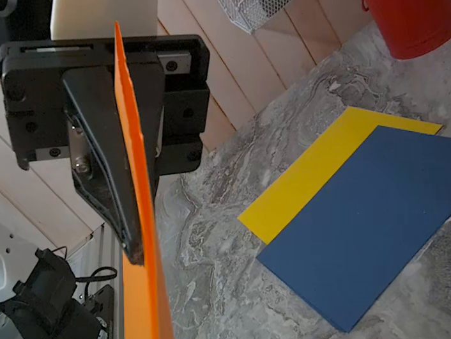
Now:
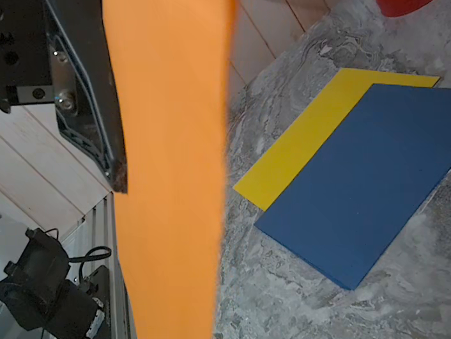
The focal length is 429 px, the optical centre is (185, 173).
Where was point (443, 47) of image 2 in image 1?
[447, 95]
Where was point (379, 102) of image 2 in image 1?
[382, 145]
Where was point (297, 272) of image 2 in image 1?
[295, 310]
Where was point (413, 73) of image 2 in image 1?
[417, 119]
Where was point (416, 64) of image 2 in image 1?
[421, 109]
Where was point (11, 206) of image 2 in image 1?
[22, 220]
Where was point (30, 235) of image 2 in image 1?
[39, 255]
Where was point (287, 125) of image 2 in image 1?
[294, 159]
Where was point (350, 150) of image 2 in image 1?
[352, 190]
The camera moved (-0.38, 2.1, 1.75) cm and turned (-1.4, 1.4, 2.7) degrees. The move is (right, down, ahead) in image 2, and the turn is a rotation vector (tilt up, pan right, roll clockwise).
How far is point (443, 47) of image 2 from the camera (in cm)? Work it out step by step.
In image 1: (447, 95)
Lens distortion: small, but non-square pixels can throw off triangulation
Depth by eye ~ 46.8 cm
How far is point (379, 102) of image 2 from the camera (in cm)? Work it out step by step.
In image 1: (382, 145)
Lens distortion: small, but non-square pixels can throw off triangulation
Depth by eye ~ 47.9 cm
